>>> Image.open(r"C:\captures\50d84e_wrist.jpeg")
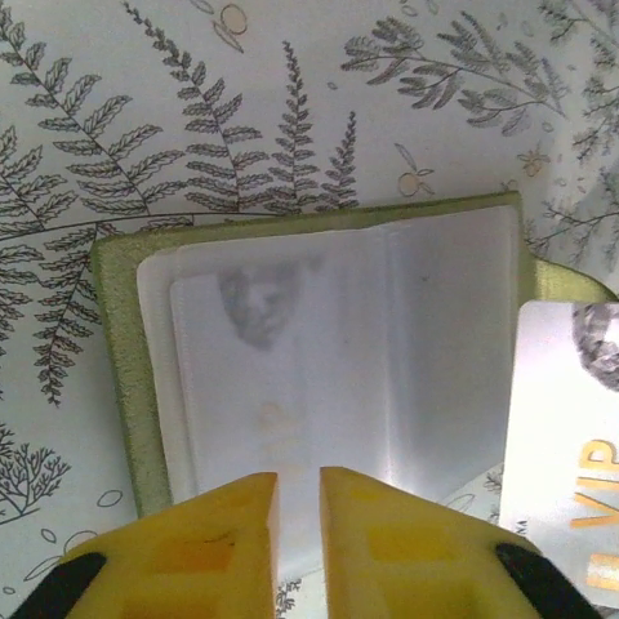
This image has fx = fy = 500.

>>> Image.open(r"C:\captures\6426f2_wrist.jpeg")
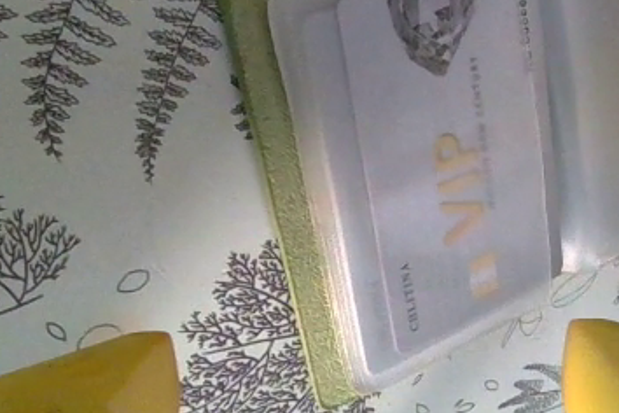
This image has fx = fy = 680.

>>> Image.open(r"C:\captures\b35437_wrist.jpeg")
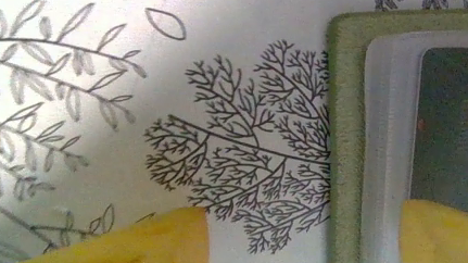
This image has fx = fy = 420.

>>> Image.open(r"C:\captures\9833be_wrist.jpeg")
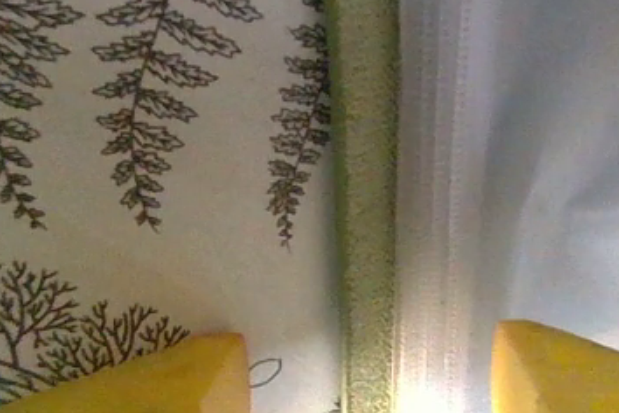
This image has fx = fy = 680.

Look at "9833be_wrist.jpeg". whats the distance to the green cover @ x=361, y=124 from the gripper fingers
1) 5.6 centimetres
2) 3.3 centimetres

2) 3.3 centimetres

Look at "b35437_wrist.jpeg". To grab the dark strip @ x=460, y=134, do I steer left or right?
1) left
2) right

2) right

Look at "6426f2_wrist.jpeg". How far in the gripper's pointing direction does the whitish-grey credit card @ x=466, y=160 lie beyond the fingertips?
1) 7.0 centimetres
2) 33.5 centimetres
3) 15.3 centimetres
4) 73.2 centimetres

1) 7.0 centimetres

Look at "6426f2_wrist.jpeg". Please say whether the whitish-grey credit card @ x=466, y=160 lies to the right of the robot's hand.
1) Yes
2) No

1) Yes

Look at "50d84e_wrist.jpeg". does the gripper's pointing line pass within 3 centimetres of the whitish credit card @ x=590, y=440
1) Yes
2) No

2) No

